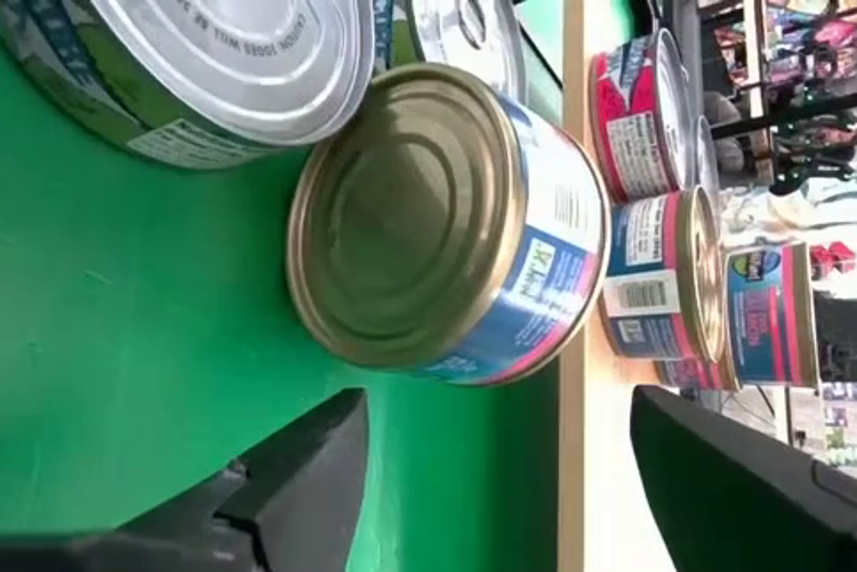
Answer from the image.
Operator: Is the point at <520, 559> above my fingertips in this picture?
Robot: no
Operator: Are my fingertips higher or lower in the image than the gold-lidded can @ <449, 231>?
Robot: lower
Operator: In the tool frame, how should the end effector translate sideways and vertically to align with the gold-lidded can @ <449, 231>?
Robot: left 0.8 centimeters, then up 2.7 centimeters
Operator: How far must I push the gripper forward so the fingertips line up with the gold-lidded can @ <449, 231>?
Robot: ~3.7 centimeters
